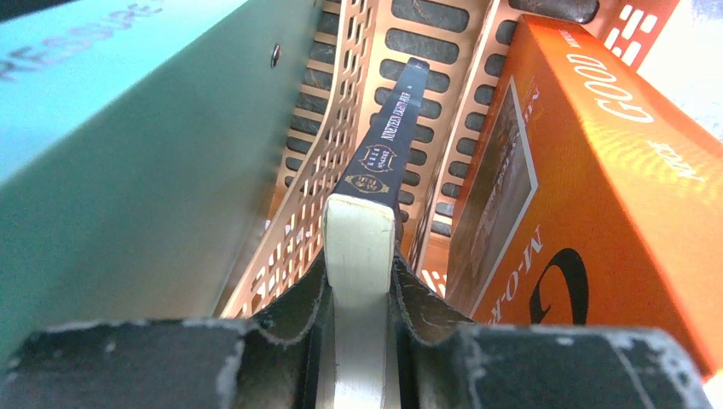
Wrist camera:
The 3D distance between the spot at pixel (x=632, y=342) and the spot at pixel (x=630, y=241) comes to 6 centimeters.
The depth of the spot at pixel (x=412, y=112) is 16 centimeters.
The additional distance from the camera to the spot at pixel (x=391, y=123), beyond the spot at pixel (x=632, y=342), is 11 centimeters.
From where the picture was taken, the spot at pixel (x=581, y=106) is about 13 centimeters away.
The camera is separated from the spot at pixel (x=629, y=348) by 3 centimeters.
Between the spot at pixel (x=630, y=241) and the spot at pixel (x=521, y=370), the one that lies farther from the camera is the spot at pixel (x=630, y=241).
